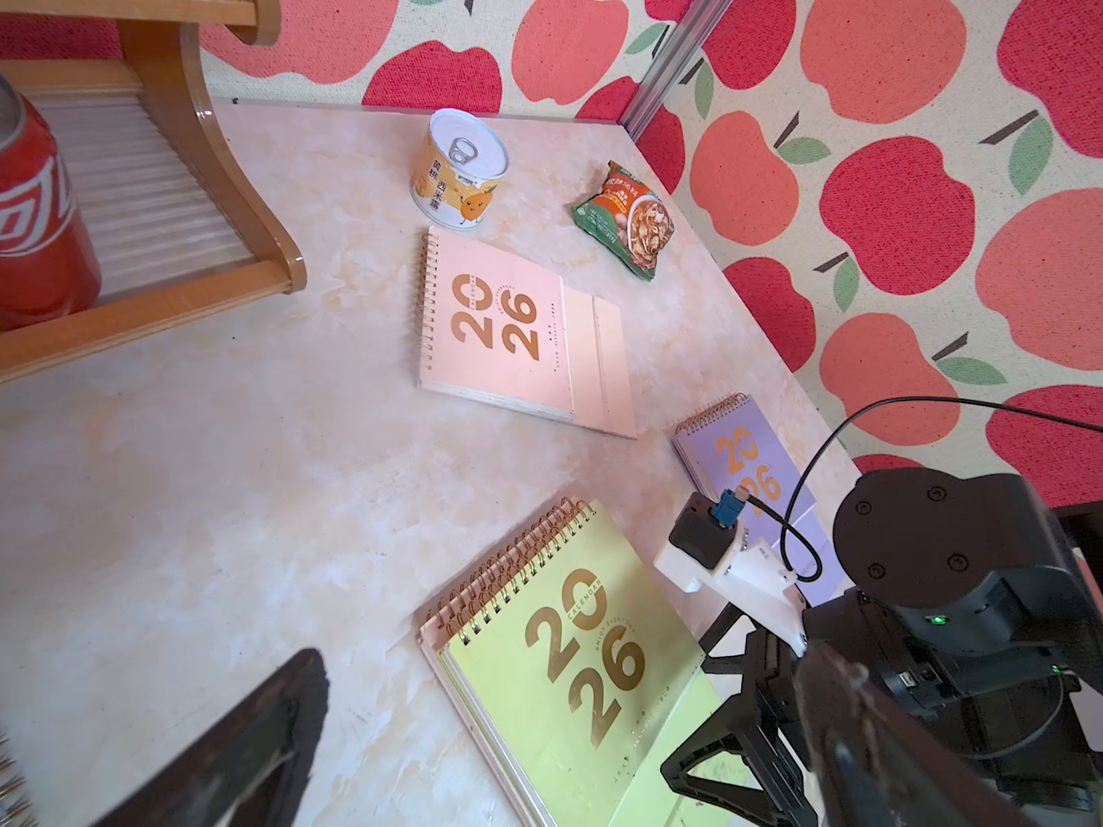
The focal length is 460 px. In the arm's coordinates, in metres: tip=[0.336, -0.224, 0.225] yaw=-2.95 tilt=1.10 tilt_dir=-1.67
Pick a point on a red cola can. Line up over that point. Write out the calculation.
Red cola can: pixel (18, 239)
Where the gripper would land: (366, 697)
Error right in the picture ≈ -0.185 m
Error up in the picture ≈ 0.151 m
Picture right, in the arm's axes = (cos(yaw), sin(yaw)) = (cos(-2.95), sin(-2.95)) = (-0.982, -0.190)
Picture up, in the arm's axes = (-sin(yaw), cos(yaw)) = (0.190, -0.982)
Move = error right × picture right + error up × picture up = -0.185 × (-0.982, -0.190) + 0.151 × (0.190, -0.982) = (0.210, -0.113) m
Goal = tip + move = (0.336, -0.224) + (0.210, -0.113) = (0.546, -0.337) m
Length of the move = √(0.210² + (-0.113)²) = 0.238 m
Already lined up (within 0.02 m)? 0.238 ≥ 0.02, so no
